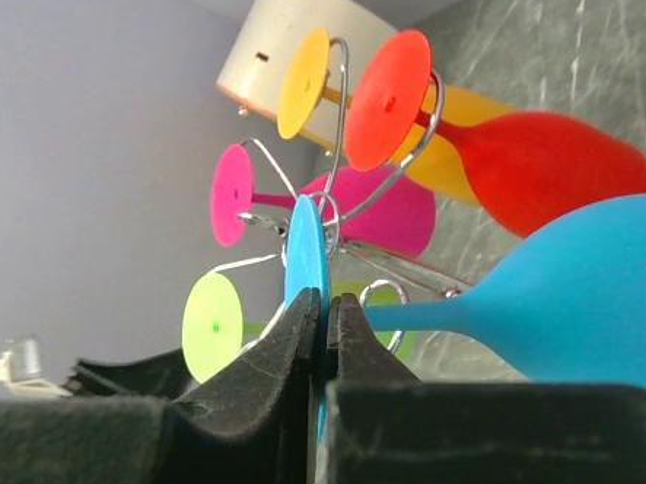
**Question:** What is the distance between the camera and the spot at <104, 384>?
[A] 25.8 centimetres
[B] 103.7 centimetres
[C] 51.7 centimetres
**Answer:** [C] 51.7 centimetres

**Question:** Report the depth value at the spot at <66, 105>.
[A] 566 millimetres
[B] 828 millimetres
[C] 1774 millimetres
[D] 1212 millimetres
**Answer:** [B] 828 millimetres

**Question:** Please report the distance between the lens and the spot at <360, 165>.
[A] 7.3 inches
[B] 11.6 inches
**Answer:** [B] 11.6 inches

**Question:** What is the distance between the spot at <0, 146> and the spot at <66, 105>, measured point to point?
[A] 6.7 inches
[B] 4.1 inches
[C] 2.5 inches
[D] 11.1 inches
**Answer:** [B] 4.1 inches

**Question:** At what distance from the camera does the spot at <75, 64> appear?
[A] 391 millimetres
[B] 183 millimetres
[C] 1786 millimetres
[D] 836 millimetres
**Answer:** [D] 836 millimetres

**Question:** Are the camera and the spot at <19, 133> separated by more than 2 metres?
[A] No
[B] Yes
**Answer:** [A] No

